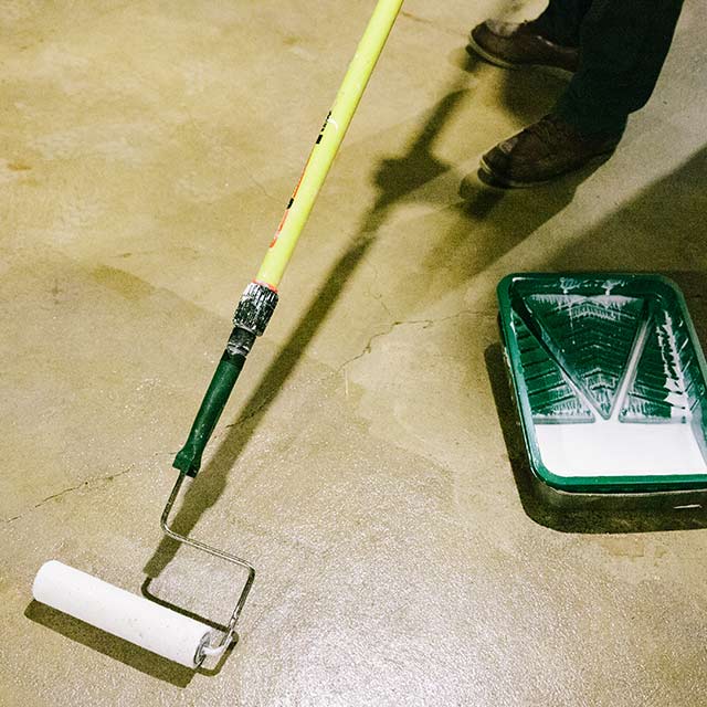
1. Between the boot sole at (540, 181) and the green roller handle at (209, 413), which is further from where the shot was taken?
the boot sole
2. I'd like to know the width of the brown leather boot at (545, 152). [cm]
around 10.5 centimeters
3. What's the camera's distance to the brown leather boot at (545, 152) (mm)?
around 2043 millimeters
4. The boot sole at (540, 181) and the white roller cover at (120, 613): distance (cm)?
around 107.0 centimeters
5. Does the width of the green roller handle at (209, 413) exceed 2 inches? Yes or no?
no
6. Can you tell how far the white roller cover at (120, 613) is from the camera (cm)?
around 145.8 centimeters
